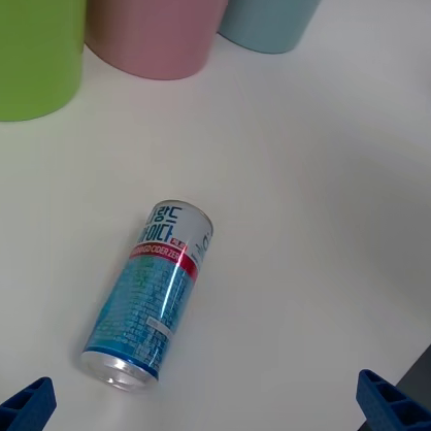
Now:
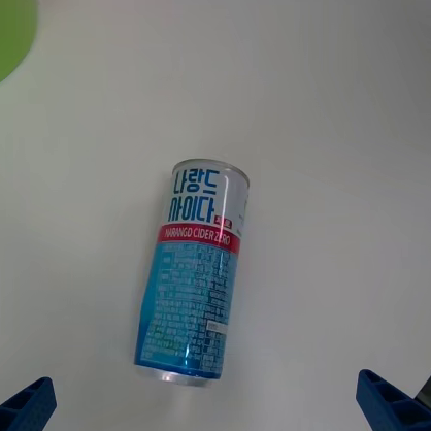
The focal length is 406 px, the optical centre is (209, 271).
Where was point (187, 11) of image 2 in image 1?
[196, 116]
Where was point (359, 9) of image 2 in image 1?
[320, 151]
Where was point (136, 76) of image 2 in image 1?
[148, 147]
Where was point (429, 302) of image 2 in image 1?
[356, 370]
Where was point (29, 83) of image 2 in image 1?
[59, 127]
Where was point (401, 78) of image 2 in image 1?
[346, 202]
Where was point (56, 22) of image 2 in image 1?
[93, 93]
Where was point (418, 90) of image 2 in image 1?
[357, 213]
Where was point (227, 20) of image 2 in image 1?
[225, 130]
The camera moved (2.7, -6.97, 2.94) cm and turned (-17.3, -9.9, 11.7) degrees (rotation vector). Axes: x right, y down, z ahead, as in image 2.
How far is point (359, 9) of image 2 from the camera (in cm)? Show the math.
Match in image 1: (320, 151)
Lens distortion: small
Without the rotation = (320, 151) rotated by (17.3, 9.9, -11.7) degrees = (378, -49)
Disparity in y = -49 − 9 = -58 px
Pixels from centre = -49 − 271 = -320 px
Depth = (focal length × move down − pixels from centre × move ahead) / disparity = (406 × (-6.97) − (-320) × 2.94) / (-58) = (-2829.82 − (-940.8)) / (-58) = -1889.02 / (-58) = 32.6 cm
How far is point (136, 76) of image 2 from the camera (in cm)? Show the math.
Match in image 1: (148, 147)
Lens distortion: small
Without the rotation = (148, 147) rotated by (17.3, 9.9, -11.7) degrees = (174, 9)
Disparity in y = 9 − 76 = -67 px
Pixels from centre = 9 − 271 = -262 px
Depth = (focal length × move down − pixels from centre × move ahead) / disparity = (406 × (-6.97) − (-262) × 2.94) / (-67) = (-2829.82 − (-770.28)) / (-67) = -2059.54 / (-67) = 30.7 cm
